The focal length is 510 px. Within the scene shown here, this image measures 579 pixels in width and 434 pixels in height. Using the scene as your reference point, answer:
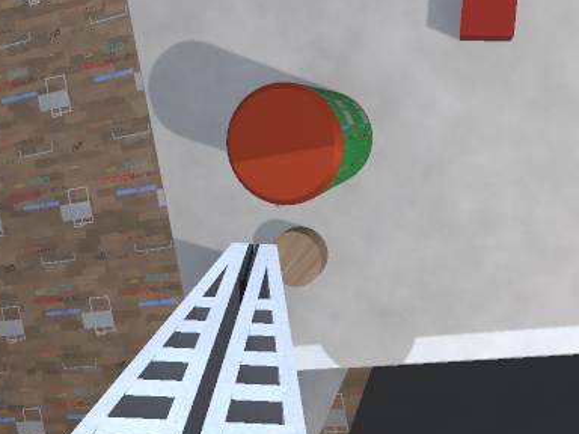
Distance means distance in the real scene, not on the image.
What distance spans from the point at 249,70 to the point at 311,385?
15.06 inches

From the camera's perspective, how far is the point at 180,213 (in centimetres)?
45.5

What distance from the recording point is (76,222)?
1629 mm

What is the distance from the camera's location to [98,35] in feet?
4.876

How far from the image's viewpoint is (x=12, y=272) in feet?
5.718

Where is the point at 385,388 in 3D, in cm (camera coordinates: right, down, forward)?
(19.6, 34.0, 104.2)

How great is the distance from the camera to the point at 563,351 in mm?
372

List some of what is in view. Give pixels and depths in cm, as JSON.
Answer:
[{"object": "cylinder", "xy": [300, 255], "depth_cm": 40.4}, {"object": "can", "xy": [296, 142], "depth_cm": 29.4}, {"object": "block", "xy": [489, 8], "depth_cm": 31.8}]

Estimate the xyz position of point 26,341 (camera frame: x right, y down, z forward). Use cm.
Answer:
(-83.8, 39.1, 177.5)

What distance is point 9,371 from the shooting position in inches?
71.64

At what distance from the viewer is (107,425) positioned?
0.088m

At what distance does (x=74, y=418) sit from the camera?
5.794 ft
